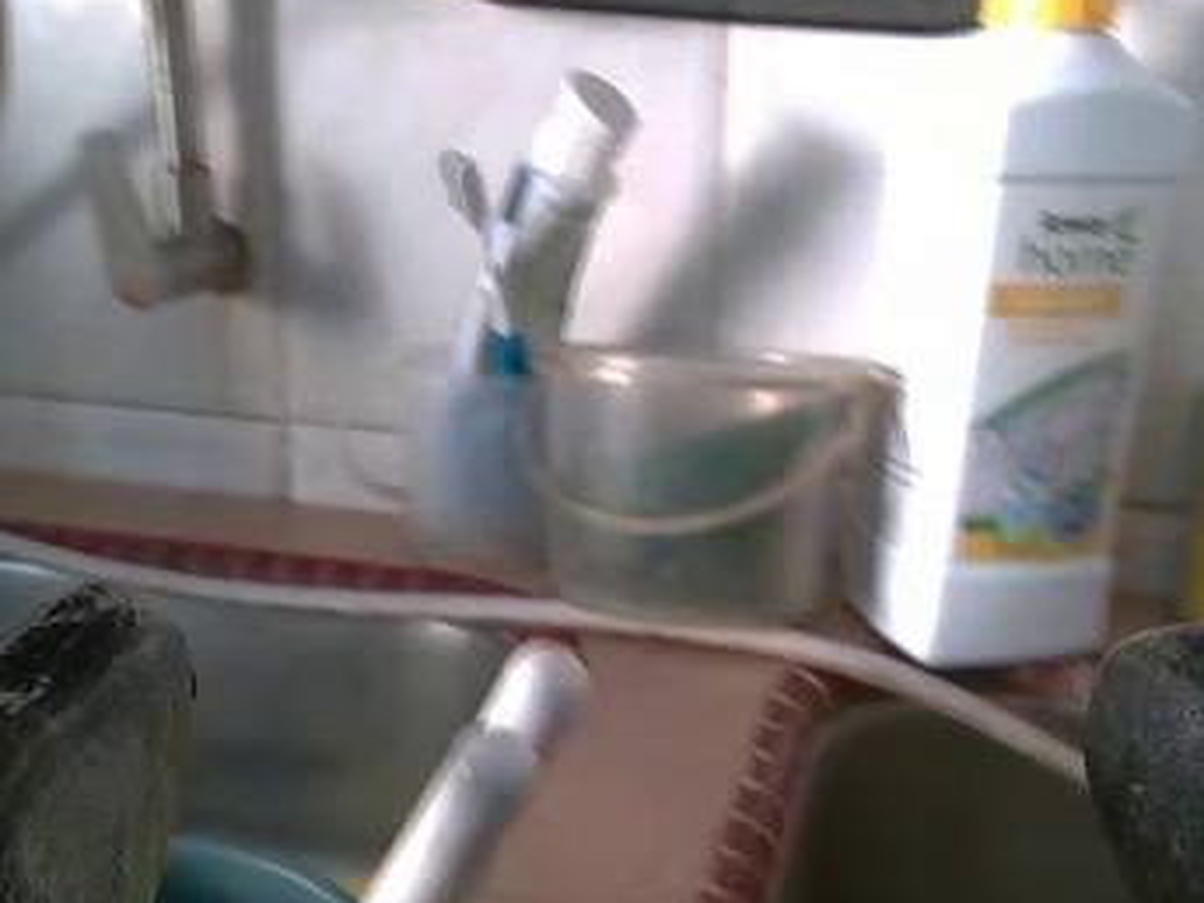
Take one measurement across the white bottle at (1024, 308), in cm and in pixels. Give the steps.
Real size ≈ 8.9 cm
Edge pixels: (877, 283), (1142, 329)
Size in the image = √((1142 - 877)² + (329 - 283)²) = 269 px
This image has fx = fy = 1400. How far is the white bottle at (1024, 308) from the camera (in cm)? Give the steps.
Depth = focal length · real size / size in the image = 1400 · 8.9 / 269 = 46.3 cm
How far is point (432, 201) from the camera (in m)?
0.581
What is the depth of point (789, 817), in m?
0.411
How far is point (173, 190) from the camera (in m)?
0.564
